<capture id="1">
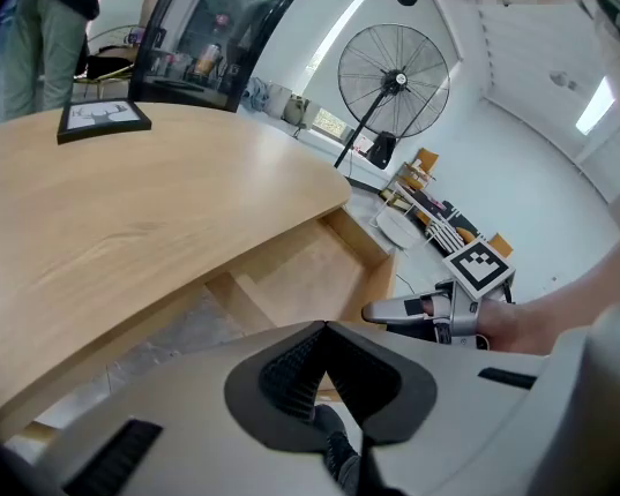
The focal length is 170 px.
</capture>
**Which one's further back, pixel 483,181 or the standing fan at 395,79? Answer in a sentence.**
Of the pair pixel 483,181 and the standing fan at 395,79, the one farther out is pixel 483,181.

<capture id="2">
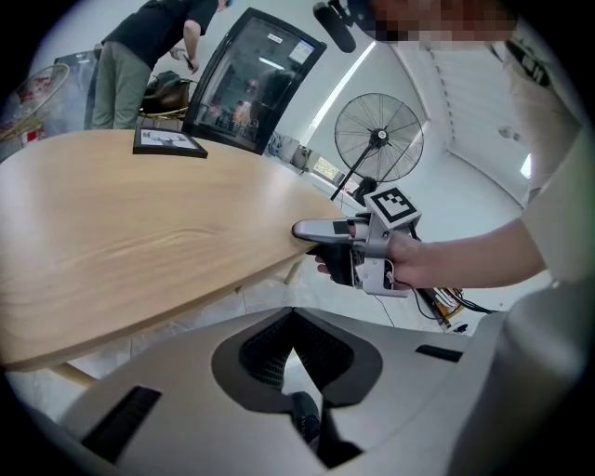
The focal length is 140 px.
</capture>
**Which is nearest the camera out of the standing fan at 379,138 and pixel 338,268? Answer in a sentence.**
Depth-wise, of the standing fan at 379,138 and pixel 338,268, the nearer is pixel 338,268.

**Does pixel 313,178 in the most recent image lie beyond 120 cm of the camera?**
Yes

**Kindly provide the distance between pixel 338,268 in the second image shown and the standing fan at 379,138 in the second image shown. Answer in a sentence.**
The standing fan at 379,138 in the second image shown lies at a distance from pixel 338,268 in the second image shown of about 128.2 cm.

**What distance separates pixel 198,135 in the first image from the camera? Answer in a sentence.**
The estimated depth of pixel 198,135 in the first image from the camera is 25.7 cm.

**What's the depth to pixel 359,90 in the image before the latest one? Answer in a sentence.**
Relative to the camera, pixel 359,90 in the image before the latest one sits at a depth of 84.1 cm.

